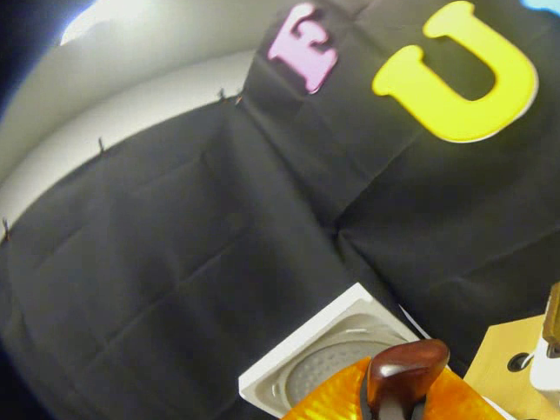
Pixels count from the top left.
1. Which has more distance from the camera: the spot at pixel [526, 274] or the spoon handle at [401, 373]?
spot at pixel [526, 274]
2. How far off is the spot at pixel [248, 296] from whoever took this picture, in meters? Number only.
0.96
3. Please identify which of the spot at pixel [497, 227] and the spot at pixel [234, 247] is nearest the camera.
spot at pixel [497, 227]
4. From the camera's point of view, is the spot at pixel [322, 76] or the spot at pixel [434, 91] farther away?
spot at pixel [322, 76]
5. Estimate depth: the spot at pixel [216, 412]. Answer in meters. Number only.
0.76
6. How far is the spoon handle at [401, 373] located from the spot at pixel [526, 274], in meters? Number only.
0.63
